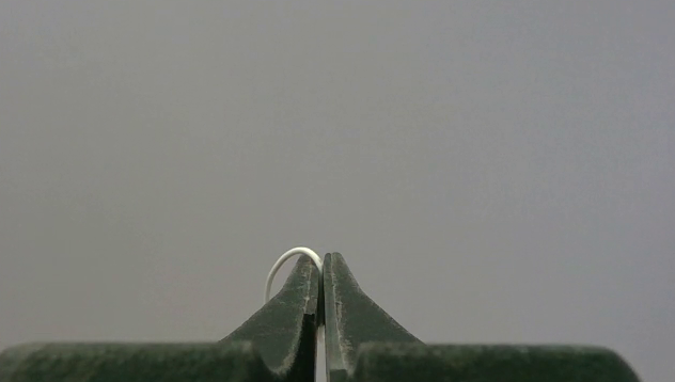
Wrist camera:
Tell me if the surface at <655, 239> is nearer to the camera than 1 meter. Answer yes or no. Yes
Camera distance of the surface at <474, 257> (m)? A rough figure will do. Around 0.45 meters
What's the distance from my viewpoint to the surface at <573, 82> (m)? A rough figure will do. Around 0.41 meters
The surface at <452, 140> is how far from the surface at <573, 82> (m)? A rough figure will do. Around 0.11 meters
